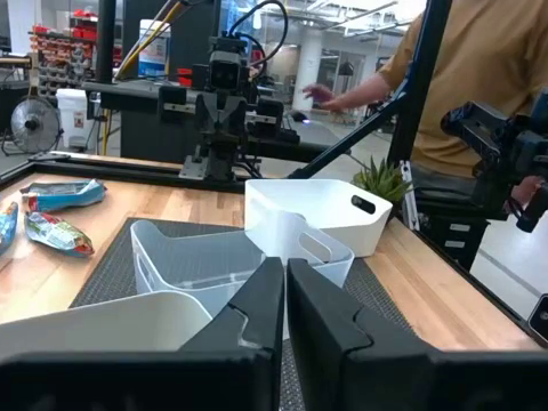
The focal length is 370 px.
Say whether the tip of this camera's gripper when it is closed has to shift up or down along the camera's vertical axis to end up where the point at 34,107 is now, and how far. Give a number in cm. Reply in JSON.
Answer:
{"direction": "up", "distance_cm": 75.0}

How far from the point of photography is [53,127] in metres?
2.729

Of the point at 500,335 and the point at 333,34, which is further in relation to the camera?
the point at 333,34

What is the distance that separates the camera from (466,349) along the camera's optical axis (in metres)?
0.396

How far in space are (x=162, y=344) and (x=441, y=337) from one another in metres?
0.302

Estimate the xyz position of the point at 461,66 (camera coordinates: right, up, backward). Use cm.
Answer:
(43.0, 31.9, -87.5)

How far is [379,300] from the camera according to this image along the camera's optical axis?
453 millimetres

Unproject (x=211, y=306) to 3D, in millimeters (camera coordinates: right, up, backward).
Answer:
(-51, -82, -297)

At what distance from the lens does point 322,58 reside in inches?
158.07

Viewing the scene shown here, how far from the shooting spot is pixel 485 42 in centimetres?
84.2

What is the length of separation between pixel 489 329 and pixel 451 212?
0.444m

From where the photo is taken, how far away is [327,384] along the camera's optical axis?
0.223ft

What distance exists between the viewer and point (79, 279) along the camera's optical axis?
1.361 feet

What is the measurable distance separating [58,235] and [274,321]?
0.473 metres

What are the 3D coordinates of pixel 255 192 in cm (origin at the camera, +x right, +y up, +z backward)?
(-2.7, 1.8, -51.0)

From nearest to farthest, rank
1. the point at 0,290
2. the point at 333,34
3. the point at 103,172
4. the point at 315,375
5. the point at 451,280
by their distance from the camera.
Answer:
1. the point at 315,375
2. the point at 0,290
3. the point at 451,280
4. the point at 103,172
5. the point at 333,34

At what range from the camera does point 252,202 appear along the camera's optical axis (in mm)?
512

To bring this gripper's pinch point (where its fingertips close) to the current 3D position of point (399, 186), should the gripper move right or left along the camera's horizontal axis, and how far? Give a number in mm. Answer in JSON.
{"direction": "right", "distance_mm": 235}

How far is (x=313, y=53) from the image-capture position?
3.999m

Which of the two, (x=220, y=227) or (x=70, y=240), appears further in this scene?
(x=220, y=227)

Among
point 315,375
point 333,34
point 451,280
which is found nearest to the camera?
point 315,375

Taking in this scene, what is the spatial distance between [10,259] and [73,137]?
9.265ft

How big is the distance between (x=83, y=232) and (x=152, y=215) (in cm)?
11.0

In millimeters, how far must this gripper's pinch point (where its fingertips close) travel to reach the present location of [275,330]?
46

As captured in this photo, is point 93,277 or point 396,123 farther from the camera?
point 396,123

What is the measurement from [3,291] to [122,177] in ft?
1.213

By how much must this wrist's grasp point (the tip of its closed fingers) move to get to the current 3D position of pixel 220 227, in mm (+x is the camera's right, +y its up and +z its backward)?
(-90, -16, -483)
